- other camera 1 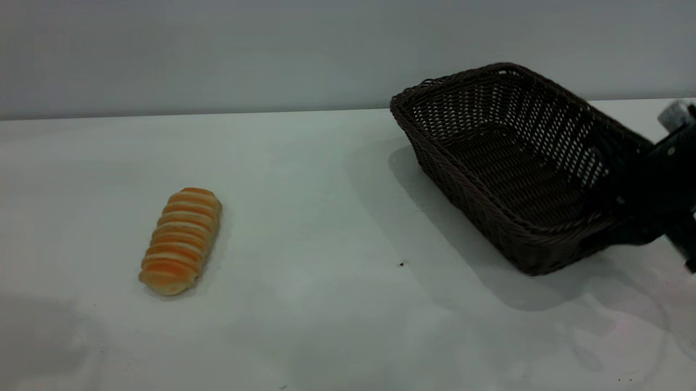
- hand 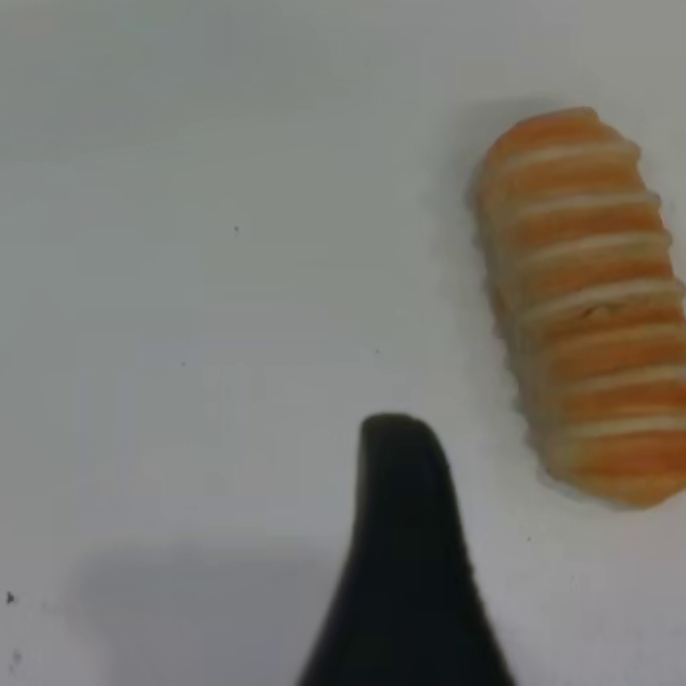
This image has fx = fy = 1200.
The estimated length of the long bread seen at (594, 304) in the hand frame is one hundred forty-seven millimetres.
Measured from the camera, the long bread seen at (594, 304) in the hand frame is four hundred twenty-six millimetres away.
